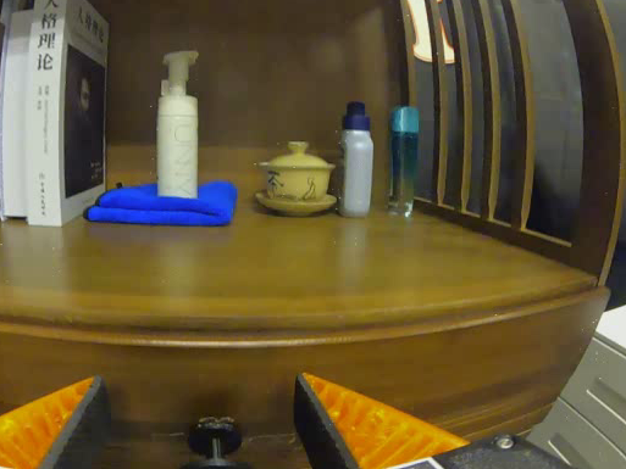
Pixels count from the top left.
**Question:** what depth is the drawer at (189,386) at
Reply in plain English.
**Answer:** 6.5 inches.

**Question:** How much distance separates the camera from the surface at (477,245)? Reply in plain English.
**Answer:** 13.2 inches from the camera.

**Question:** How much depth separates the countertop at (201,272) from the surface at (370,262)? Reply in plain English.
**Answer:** The surface at (370,262) sits 1.8 inches further back.

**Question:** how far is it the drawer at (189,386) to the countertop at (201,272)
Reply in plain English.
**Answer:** Approximately 3.4 inches.

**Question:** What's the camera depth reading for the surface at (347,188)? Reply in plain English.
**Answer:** Roughly 16.7 inches from the viewpoint.

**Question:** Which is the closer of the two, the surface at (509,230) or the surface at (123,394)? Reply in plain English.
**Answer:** It's the surface at (123,394).

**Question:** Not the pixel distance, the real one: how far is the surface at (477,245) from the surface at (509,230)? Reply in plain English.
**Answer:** 1.7 inches or so.

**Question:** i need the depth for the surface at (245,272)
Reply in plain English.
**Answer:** Depth: 9.4 inches.

